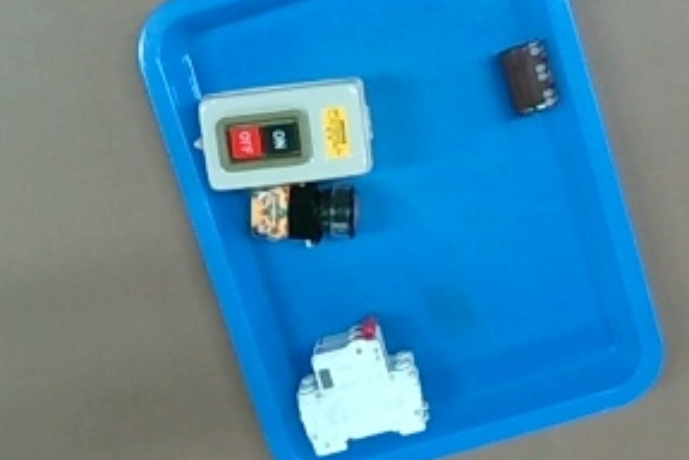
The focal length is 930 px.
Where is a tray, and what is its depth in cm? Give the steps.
Pixel: (491, 257)
Edges: (206, 262), (603, 135)
Size in pixels = √((603 - 206)² + (262 - 135)²) = 417 px
Actual size ≈ 26.3 cm
Depth = focal length × actual size / size in pixels = 930 × 26.3 / 417 = 58.7 cm
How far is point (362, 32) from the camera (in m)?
0.602
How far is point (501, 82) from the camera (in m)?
0.603
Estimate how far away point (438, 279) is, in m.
0.625
